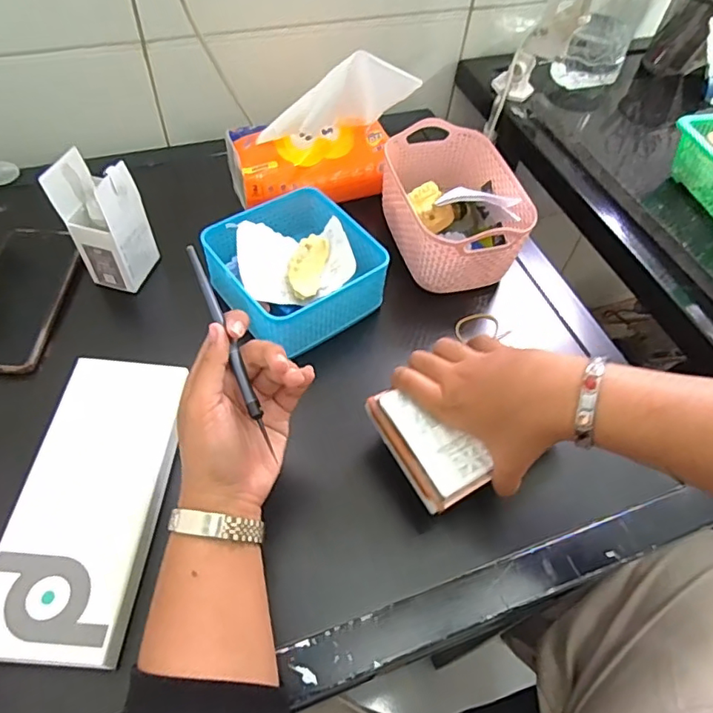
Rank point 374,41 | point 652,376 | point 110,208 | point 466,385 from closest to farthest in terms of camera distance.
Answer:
point 652,376 < point 466,385 < point 110,208 < point 374,41

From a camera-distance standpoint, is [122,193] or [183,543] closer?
[183,543]

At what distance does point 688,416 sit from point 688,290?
0.28 metres

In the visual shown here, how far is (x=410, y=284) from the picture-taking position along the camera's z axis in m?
0.56

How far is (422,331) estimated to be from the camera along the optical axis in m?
0.57

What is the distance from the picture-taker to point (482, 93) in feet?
2.29

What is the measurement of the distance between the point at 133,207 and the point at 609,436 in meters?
0.42

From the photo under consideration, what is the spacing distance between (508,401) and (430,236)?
0.20 meters

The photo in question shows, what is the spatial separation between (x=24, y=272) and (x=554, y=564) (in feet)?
1.91

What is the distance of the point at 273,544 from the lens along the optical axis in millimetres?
445

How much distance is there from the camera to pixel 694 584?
0.51 m

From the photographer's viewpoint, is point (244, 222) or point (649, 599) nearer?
point (244, 222)

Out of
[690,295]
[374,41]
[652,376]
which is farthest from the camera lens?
[374,41]

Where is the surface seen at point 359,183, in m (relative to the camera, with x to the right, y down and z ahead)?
(0.004, -0.187, 0.582)

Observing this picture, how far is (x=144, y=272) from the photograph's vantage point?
52.2 centimetres

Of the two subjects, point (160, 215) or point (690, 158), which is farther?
point (160, 215)

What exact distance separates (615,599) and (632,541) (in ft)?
0.67

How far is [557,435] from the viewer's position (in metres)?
0.33

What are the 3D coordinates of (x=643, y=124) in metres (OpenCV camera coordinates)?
(0.405, -0.328, 0.762)

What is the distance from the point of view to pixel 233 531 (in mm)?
331

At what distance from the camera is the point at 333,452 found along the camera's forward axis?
0.52m

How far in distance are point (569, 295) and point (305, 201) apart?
28.4 cm

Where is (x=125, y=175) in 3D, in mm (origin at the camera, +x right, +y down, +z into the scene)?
(-197, -155, 460)
